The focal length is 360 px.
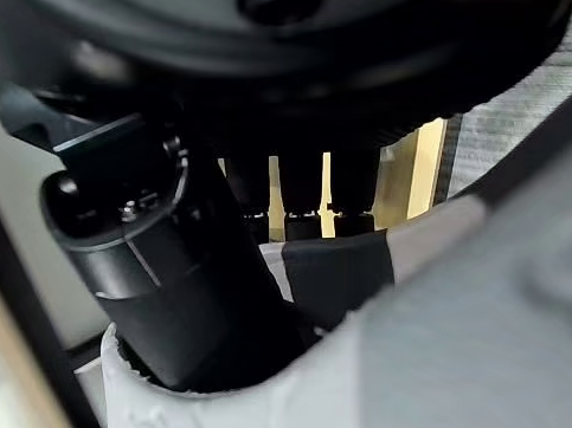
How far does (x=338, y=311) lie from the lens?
0.256 feet

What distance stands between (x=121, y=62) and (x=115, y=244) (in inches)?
1.02

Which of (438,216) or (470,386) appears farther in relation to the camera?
(438,216)

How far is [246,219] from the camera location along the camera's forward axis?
0.380ft

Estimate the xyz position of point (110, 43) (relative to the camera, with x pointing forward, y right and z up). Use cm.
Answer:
(4.9, -2.4, 2.3)

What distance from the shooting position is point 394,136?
0.08 meters

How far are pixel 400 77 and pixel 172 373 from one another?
0.210ft

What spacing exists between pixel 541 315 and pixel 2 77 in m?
0.09

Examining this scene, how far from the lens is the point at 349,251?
8.6 centimetres

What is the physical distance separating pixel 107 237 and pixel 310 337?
0.150 feet

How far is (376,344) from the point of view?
2.01 inches

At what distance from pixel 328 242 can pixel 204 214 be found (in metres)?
0.04

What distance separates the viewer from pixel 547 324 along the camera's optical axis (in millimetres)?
45

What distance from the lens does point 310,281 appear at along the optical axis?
87mm

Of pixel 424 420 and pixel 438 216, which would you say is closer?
pixel 424 420

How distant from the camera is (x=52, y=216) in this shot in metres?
0.06

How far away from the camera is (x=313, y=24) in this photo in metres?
0.05

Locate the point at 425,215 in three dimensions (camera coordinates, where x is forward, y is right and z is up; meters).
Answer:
(0.077, 0.029, -0.001)

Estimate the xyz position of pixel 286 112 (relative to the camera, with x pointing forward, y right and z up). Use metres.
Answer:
(0.064, 0.000, 0.018)

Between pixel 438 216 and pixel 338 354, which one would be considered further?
pixel 438 216

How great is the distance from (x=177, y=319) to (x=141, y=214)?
1.9 cm
